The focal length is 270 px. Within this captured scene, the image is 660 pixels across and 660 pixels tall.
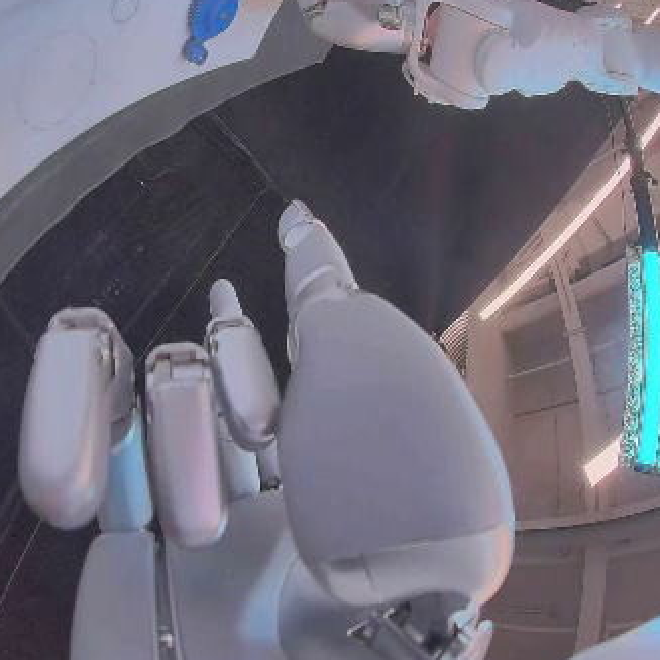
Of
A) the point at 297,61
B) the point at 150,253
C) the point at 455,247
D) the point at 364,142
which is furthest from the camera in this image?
the point at 455,247

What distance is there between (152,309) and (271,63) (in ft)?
1.90

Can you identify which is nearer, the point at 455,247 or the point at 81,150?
the point at 81,150

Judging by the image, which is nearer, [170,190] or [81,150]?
[81,150]

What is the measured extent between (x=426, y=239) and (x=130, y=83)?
1168 millimetres

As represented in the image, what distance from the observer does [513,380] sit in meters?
2.34

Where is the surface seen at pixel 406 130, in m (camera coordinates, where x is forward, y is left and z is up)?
(0.879, -0.290, 0.581)

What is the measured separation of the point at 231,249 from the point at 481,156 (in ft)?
3.22

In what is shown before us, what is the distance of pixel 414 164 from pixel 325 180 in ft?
1.15

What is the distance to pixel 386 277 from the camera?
128.9 centimetres

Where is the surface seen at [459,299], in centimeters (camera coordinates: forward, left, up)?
(134.6, -67.8, 12.4)

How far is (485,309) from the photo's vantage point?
219.5 cm

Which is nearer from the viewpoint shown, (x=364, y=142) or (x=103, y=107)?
(x=103, y=107)

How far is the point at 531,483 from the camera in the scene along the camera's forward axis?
1858 mm

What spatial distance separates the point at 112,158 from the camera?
20.7 cm

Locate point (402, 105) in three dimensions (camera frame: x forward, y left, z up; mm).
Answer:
(827, -268, 630)

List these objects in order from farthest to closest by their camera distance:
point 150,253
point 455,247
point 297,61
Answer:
point 455,247, point 150,253, point 297,61

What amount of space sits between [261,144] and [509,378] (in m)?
2.62

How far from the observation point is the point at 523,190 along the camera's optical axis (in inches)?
37.69

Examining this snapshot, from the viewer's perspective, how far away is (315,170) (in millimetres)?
988

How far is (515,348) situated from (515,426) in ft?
2.11

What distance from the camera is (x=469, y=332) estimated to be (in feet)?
6.31

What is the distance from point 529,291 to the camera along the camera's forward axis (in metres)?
2.51
